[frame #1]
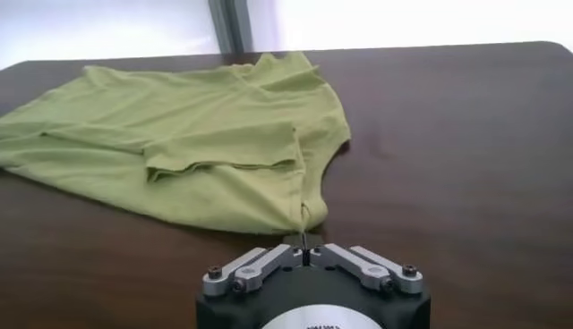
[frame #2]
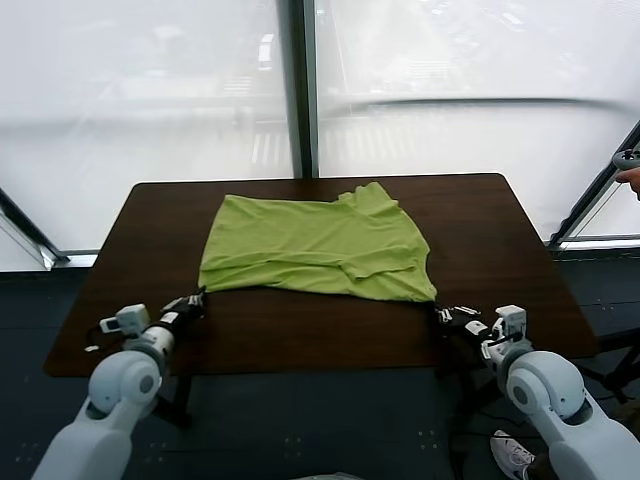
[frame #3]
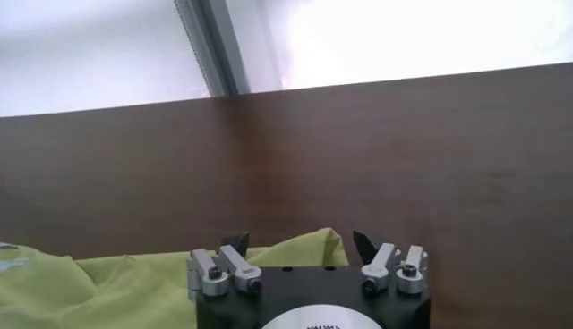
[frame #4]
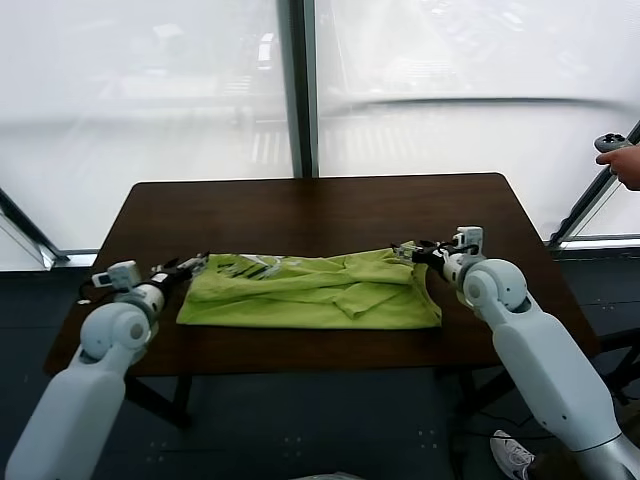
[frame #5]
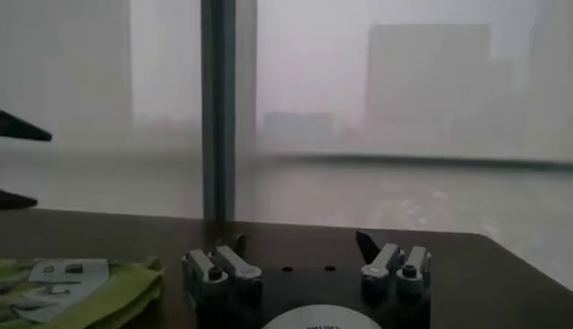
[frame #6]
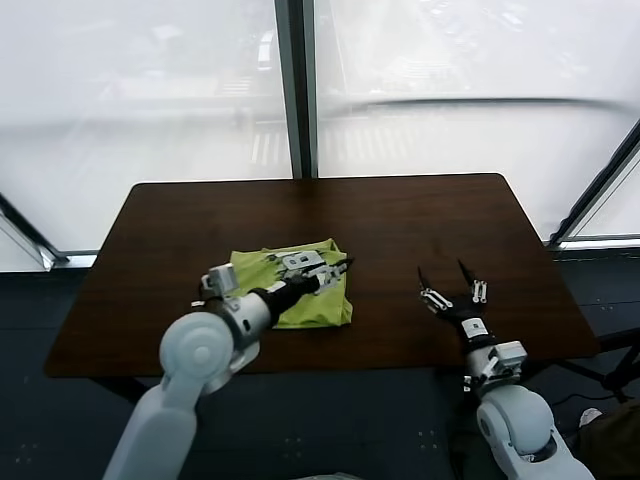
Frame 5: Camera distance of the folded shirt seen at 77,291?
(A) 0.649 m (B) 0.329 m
B
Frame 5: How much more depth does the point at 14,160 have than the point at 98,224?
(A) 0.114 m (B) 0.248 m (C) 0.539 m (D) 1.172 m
B
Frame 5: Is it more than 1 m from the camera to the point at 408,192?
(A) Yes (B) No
B
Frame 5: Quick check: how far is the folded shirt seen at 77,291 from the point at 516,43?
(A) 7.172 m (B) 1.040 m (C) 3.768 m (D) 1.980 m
B
